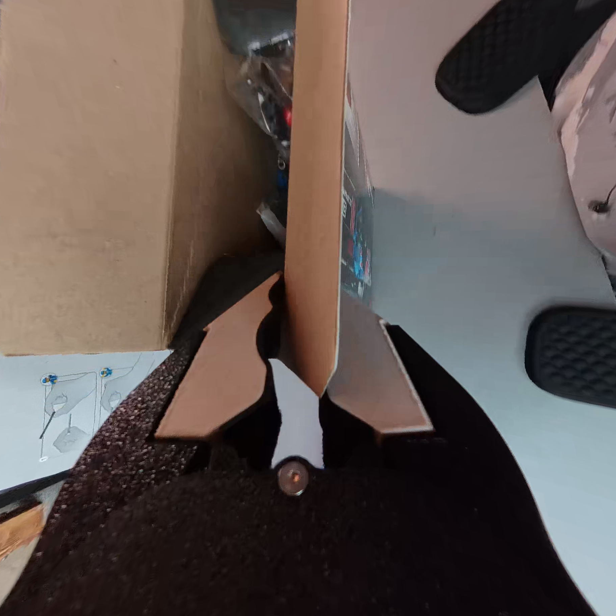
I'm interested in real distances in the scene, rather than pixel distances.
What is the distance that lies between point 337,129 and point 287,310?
2.73 inches

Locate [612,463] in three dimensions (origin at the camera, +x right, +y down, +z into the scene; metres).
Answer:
(0.406, 0.206, 0.365)

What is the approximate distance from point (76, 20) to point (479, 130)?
0.518 m

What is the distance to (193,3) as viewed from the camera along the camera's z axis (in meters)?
0.151

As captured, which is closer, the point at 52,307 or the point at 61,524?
the point at 61,524

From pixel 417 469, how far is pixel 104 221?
0.165 m

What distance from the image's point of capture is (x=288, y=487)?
0.169 ft

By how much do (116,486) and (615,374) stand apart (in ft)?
1.748

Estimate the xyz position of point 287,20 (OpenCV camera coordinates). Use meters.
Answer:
(-0.014, -0.196, 0.181)

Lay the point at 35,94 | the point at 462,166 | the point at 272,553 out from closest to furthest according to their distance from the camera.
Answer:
1. the point at 272,553
2. the point at 35,94
3. the point at 462,166

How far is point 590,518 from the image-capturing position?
0.370 m

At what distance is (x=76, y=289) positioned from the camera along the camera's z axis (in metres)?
0.132

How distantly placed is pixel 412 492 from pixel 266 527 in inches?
1.05

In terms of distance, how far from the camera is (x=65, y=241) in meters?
0.129

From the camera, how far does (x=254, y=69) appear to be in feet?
0.620

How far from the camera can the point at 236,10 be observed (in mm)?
174

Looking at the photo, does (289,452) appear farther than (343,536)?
Yes

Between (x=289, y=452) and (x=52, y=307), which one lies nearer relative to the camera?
(x=52, y=307)

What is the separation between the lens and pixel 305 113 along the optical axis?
0.357 ft

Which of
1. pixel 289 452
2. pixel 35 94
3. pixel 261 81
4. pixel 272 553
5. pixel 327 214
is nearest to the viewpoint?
pixel 272 553

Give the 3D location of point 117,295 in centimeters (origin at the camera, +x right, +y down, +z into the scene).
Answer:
(-9.7, -0.7, 13.8)

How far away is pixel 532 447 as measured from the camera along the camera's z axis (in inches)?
15.58

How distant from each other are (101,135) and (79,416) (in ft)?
1.116
